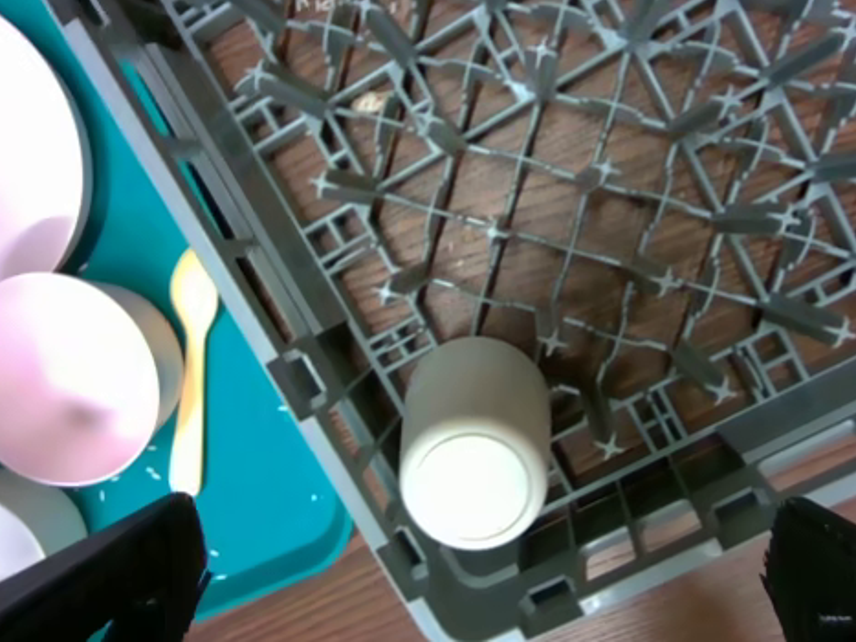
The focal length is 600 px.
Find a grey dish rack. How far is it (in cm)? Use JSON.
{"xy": [682, 483], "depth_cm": 29.8}
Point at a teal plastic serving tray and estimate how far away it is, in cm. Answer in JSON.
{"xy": [275, 520], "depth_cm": 37.4}
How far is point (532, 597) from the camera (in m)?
0.284
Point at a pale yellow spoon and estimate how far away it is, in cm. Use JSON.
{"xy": [193, 290], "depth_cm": 34.5}
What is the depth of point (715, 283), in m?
0.320
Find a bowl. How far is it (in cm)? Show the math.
Location: (68, 360)
Edges: (41, 480), (84, 281)
Size in pixels = √((84 - 41)² + (480 - 281)²) = 204 px
True size ≈ 11.4 cm
Distance from the camera = focal length · true size / size in pixels = 600 · 11.4 / 204 = 33.5 cm
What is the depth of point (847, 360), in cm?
31.7
